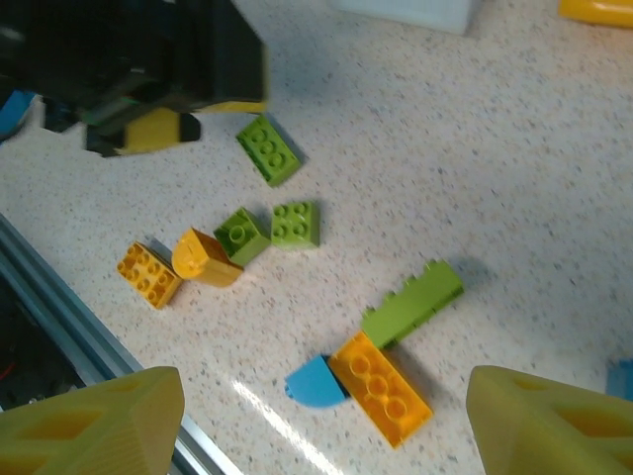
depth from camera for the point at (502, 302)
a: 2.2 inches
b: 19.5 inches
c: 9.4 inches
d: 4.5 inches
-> c
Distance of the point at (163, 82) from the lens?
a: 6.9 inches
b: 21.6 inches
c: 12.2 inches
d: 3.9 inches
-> a
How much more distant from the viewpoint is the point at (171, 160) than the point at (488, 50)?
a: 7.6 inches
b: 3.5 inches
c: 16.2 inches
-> b
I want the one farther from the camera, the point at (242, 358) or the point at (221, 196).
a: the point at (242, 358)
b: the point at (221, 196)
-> b
